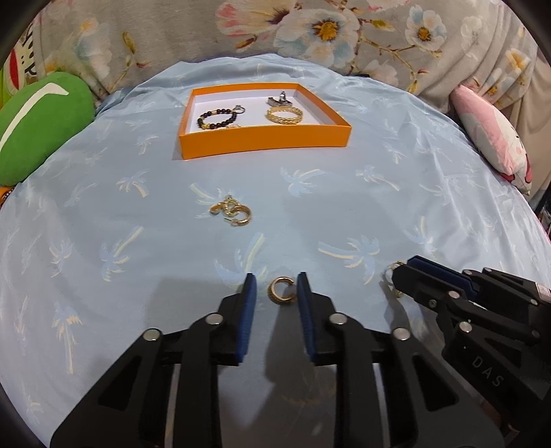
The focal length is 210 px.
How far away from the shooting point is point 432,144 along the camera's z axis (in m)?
0.330

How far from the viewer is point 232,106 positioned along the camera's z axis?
322mm

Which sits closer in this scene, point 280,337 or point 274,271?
point 280,337

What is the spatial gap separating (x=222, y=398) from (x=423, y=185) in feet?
0.961

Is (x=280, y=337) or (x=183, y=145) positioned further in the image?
(x=183, y=145)

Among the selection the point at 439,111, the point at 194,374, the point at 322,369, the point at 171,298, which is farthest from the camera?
the point at 439,111

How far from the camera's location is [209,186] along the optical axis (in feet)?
0.610

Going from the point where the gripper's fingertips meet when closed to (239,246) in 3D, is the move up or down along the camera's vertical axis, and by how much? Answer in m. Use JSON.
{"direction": "up", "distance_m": 0.019}

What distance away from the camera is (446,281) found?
9.8 cm

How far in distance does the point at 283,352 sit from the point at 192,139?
0.688 ft

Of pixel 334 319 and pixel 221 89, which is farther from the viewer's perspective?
pixel 221 89

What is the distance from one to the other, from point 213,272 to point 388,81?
69.4 centimetres

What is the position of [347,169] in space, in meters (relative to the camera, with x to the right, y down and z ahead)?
(0.080, -0.061, 0.222)

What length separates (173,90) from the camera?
0.343m

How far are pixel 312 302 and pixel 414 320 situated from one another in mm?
90

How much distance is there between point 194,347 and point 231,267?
76 mm

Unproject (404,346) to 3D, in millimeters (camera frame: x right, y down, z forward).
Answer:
(45, 43, 55)

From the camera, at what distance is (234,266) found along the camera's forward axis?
0.447 ft

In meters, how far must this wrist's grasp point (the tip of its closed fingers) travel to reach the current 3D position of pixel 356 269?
0.058

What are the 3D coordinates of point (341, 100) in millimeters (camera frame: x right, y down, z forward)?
(138, -257, 371)

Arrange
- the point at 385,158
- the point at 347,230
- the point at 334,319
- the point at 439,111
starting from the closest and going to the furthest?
1. the point at 334,319
2. the point at 347,230
3. the point at 385,158
4. the point at 439,111

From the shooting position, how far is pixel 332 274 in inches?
5.39

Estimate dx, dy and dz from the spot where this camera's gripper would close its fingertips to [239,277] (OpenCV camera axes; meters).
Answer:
(-0.023, 0.000, 0.001)

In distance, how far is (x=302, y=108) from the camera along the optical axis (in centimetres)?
33.1

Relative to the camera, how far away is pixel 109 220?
15.1 centimetres

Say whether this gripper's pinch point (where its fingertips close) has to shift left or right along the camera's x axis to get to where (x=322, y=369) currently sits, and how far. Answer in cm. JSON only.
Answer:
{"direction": "right", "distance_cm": 2.6}

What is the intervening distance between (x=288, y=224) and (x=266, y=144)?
0.111 metres
